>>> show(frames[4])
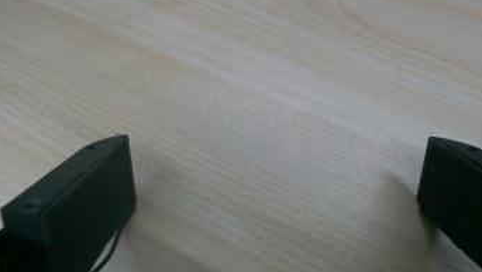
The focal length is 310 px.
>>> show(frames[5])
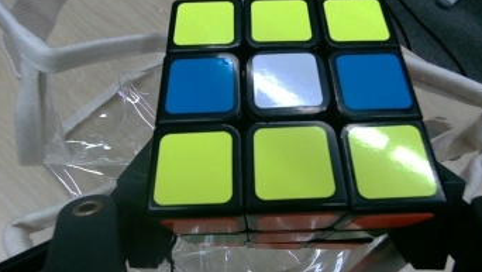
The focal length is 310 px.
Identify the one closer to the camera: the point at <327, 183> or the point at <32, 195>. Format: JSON {"result": "point at <327, 183>"}
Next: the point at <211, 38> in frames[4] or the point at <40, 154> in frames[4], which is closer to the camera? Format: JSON {"result": "point at <40, 154> in frames[4]"}
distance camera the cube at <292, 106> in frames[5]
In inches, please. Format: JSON {"result_in": 2.9}
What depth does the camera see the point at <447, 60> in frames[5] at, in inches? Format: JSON {"result_in": 49.0}
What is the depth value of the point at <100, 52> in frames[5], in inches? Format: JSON {"result_in": 5.0}
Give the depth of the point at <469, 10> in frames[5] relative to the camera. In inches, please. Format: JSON {"result_in": 54.1}
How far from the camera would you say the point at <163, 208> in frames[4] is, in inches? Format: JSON {"result_in": 3.9}
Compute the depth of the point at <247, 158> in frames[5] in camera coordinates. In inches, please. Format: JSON {"result_in": 2.7}
